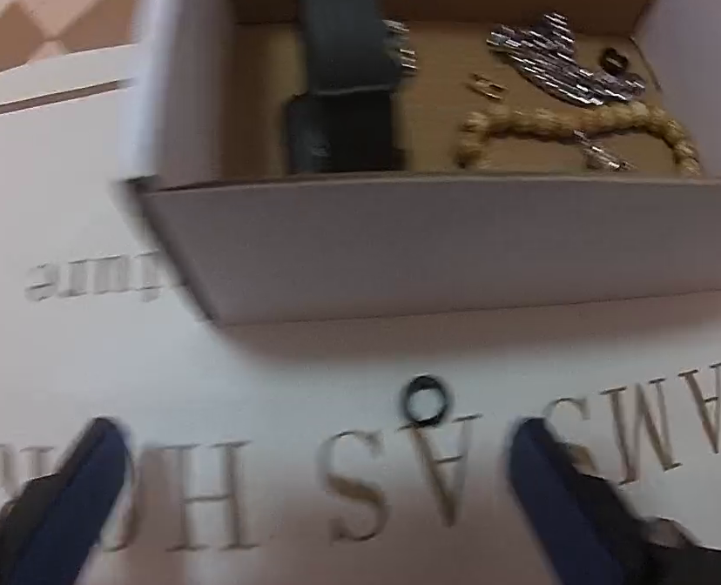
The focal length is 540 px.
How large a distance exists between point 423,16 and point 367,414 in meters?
0.14

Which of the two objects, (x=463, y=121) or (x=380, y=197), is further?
(x=463, y=121)

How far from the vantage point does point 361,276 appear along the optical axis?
0.375ft

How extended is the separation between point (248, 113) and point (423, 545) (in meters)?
0.14

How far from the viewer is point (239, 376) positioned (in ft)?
0.45

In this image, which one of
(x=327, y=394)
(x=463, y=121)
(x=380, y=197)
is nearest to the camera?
(x=380, y=197)

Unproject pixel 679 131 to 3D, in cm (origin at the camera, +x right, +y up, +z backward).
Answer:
(12.1, 5.8, -16.8)

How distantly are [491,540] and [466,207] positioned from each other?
0.291 feet

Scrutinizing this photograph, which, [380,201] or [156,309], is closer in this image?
[380,201]

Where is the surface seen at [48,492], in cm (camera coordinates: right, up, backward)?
(-5.2, -3.5, -7.5)

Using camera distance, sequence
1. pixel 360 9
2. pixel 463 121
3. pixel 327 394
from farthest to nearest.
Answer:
pixel 463 121 → pixel 327 394 → pixel 360 9

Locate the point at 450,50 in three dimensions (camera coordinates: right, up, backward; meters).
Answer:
(0.034, 0.088, -0.179)

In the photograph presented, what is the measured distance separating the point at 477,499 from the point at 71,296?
4.99 inches

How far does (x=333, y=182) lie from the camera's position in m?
0.08

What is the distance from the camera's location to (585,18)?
0.18 metres

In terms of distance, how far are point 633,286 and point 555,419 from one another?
0.04 metres

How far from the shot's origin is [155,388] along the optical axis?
5.26 inches

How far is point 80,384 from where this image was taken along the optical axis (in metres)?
0.13

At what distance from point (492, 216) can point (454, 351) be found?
5.9 centimetres

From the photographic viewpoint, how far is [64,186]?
0.501ft

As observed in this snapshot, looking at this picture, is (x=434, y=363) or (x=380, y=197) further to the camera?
(x=434, y=363)

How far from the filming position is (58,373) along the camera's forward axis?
13.2 centimetres

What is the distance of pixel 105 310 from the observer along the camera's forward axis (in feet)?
0.46
